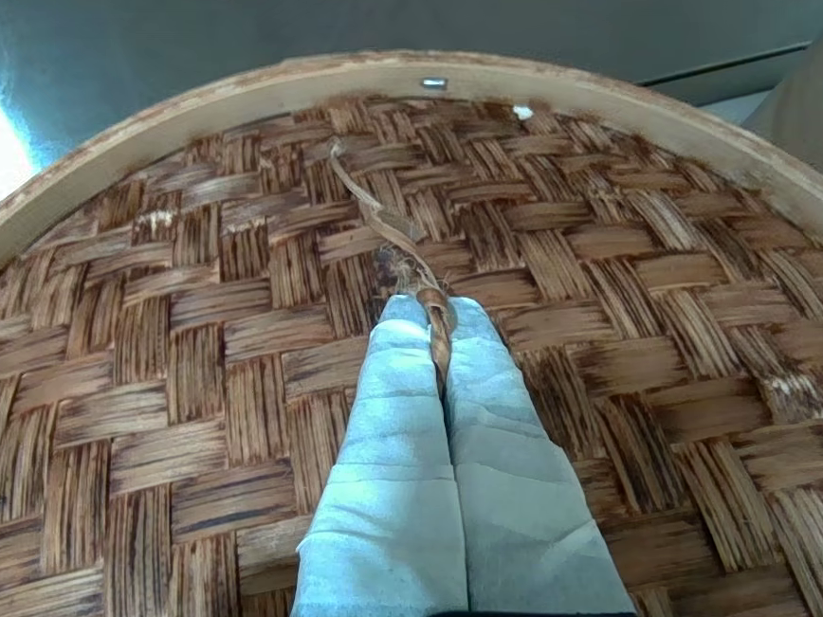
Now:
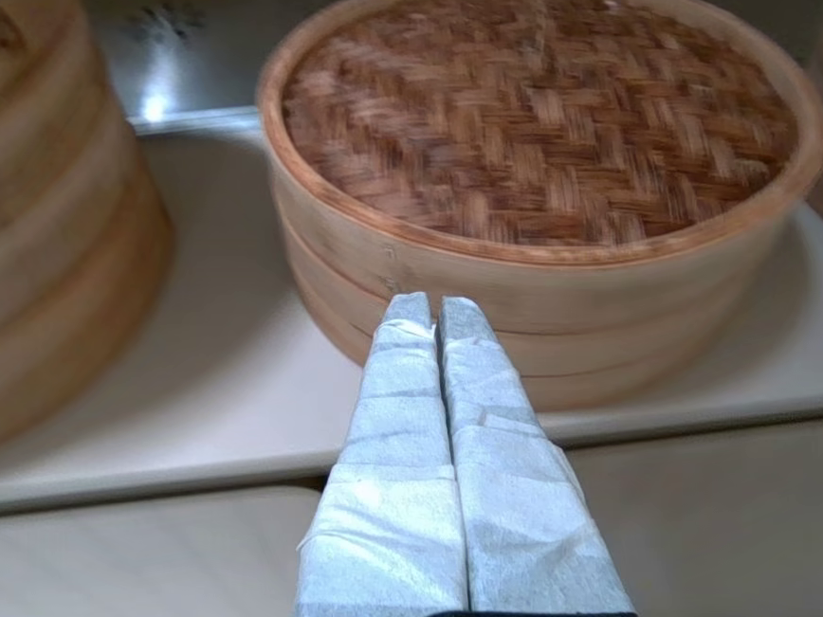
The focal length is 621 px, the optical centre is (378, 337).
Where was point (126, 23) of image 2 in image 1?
out of view
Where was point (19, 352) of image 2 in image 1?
out of view
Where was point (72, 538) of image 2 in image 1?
out of view
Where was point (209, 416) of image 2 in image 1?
out of view
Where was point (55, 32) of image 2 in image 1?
out of view
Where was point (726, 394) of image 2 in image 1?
out of view
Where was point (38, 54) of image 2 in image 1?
out of view
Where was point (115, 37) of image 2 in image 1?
out of view
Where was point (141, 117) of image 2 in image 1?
out of view
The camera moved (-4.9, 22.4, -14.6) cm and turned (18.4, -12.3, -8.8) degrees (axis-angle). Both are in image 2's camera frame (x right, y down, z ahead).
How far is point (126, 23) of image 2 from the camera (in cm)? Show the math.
In image 1: out of view, so can't triangulate
Depth by eye ≈ 59.5 cm
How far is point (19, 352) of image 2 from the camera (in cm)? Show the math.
In image 1: out of view, so can't triangulate
Depth by eye ≈ 28.9 cm
